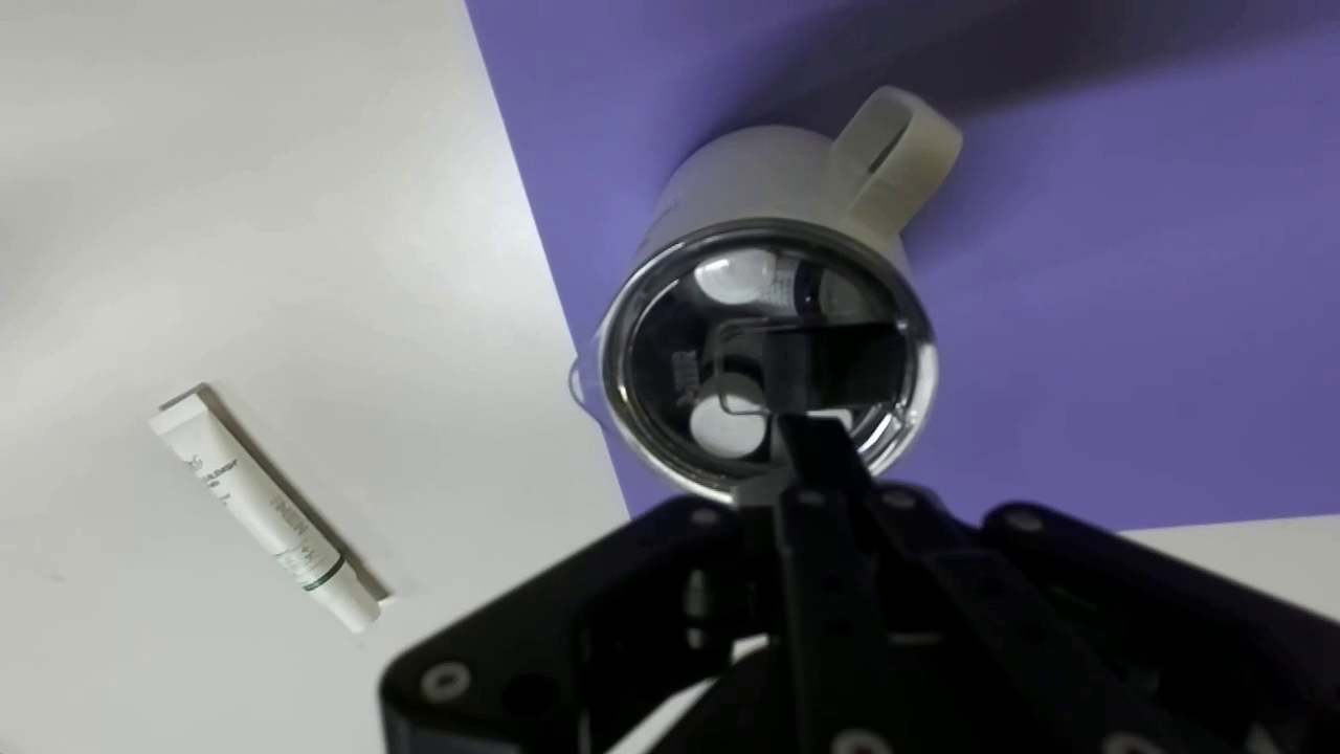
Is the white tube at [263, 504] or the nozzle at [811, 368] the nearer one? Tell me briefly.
Closer: the nozzle
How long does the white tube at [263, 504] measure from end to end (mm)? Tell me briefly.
My estimate is 142 mm.
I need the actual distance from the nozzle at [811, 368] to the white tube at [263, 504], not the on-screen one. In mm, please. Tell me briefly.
Close to 290 mm.
